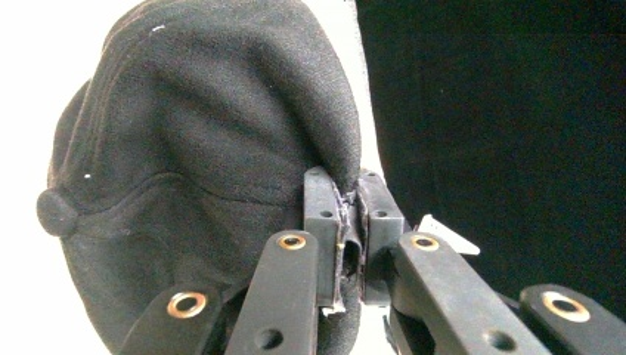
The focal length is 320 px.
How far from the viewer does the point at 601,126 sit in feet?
3.08

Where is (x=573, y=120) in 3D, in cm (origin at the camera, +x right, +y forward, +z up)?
(80.9, 98.7, 17.8)

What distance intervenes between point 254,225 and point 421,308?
77mm

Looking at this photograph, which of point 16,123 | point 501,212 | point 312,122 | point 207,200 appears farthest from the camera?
point 501,212

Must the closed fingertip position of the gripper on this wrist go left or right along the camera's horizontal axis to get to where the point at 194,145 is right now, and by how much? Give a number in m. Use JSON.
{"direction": "left", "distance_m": 0.054}

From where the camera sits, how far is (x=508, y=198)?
1159 millimetres

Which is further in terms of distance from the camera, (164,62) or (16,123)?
(16,123)

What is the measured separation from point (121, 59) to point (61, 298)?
296 millimetres

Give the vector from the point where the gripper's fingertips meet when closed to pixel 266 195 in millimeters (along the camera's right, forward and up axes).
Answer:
(-28, 11, -5)

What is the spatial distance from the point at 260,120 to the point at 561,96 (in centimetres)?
121.7

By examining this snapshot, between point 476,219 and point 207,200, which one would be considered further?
point 476,219

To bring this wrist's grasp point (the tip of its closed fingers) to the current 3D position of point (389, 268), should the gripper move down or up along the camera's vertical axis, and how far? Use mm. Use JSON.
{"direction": "down", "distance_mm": 22}

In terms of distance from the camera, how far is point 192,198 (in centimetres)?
13.2

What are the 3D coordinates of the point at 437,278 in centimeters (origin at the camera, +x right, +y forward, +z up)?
(2.4, 6.2, -2.0)

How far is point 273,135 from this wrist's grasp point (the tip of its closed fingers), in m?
0.03

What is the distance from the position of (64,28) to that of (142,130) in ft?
1.01

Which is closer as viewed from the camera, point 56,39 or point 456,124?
point 56,39

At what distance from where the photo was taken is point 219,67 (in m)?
0.11

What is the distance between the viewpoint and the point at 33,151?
29.4 centimetres

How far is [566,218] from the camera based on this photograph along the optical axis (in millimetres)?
1034

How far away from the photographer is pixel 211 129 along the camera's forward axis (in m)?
0.12

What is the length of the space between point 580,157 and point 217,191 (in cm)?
122.4

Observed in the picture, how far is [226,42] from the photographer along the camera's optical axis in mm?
107

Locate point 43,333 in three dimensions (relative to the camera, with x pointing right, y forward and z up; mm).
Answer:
(-240, 283, -138)

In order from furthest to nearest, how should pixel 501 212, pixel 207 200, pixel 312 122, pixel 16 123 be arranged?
pixel 501 212 > pixel 16 123 > pixel 207 200 > pixel 312 122

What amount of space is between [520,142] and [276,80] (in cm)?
124.5

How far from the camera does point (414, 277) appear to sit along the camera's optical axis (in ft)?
0.21
